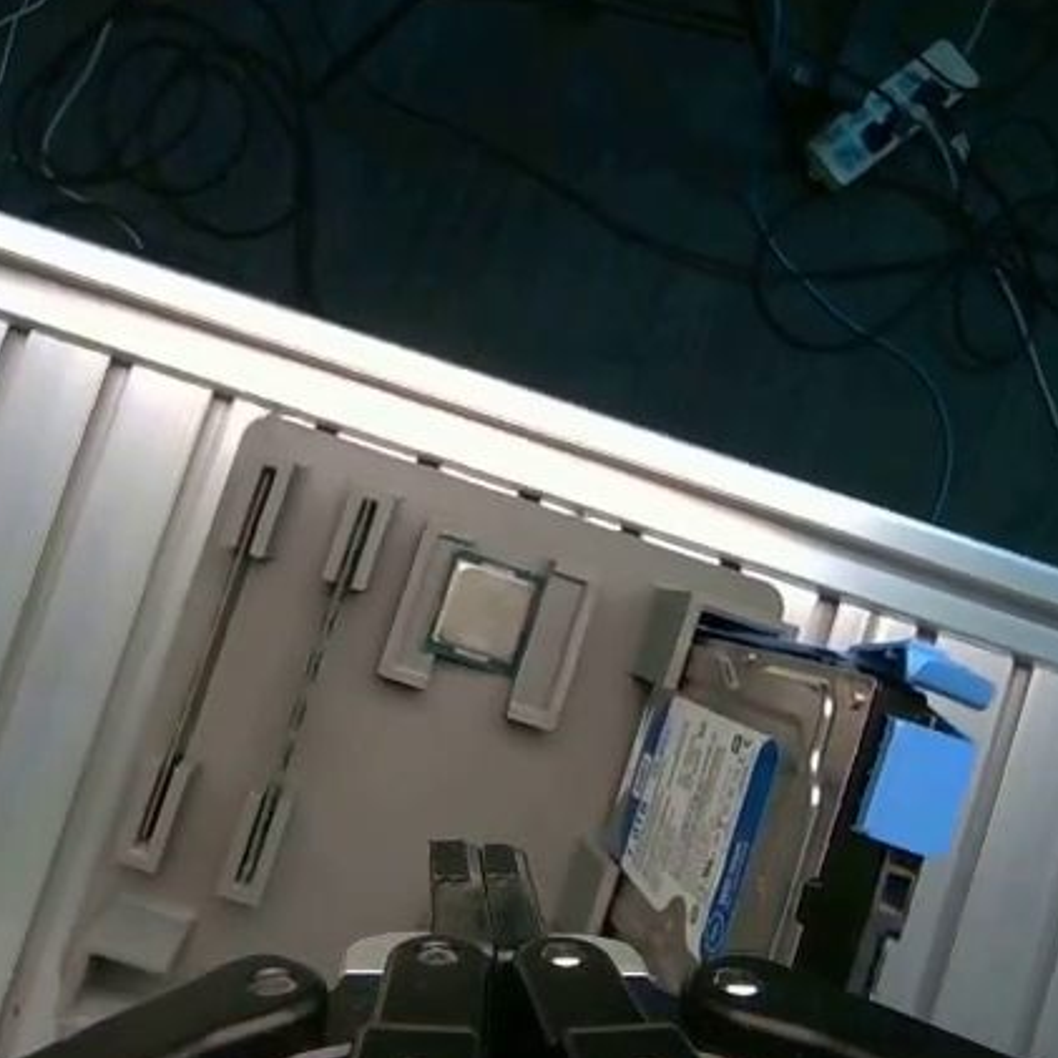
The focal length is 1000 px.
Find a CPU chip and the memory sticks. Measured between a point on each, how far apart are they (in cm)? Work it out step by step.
CPU chip: pixel (476, 609), depth ≈ 35.0 cm
Memory sticks: pixel (204, 667), depth ≈ 34.6 cm
Offset across the image ≈ 9.7 cm
Depth offset = 35.0 - 34.6 = 0.4 cm
Distance = √(offset across the image² + depth offset²) = √(9.7² + 0.4²) = 9.7 cm
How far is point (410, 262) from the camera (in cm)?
119.6
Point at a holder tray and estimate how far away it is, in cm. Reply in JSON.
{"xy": [350, 755], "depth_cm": 35.5}
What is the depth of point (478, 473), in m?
0.370
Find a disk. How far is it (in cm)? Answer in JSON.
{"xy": [727, 812], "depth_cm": 26.2}
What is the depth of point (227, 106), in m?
1.206
